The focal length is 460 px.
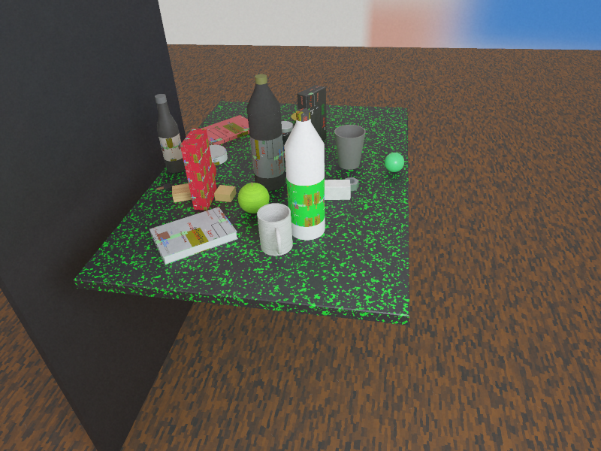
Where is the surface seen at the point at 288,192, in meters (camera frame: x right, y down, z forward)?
(-0.027, -0.076, 1.069)

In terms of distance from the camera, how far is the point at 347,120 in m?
1.662

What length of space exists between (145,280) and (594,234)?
2468 millimetres

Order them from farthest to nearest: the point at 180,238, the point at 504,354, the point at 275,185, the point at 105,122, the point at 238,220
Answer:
the point at 504,354, the point at 105,122, the point at 275,185, the point at 238,220, the point at 180,238

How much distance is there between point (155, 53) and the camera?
1.688 metres

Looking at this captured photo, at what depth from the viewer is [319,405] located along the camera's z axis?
1769 mm

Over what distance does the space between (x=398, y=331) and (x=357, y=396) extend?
379mm

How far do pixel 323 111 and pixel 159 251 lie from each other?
2.303 ft

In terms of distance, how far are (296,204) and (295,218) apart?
0.140 ft

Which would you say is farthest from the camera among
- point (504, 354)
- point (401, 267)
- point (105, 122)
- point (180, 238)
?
point (504, 354)

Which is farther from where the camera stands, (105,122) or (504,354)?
(504,354)

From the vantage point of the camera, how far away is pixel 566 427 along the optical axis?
5.457 ft

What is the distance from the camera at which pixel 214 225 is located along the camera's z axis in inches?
45.13

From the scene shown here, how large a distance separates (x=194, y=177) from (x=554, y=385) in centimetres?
159.5

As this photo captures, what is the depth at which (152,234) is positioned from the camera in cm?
115.4

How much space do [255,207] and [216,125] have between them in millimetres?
584

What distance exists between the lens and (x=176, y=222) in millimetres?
1160

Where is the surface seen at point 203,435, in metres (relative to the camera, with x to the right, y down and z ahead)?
(-0.357, 0.770, 1.690)

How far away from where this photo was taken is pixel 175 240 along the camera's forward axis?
43.37 inches

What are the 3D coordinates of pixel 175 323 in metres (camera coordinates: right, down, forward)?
(-0.554, 0.434, 2.041)

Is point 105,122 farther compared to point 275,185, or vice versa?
point 105,122

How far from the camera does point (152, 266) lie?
106.5 cm
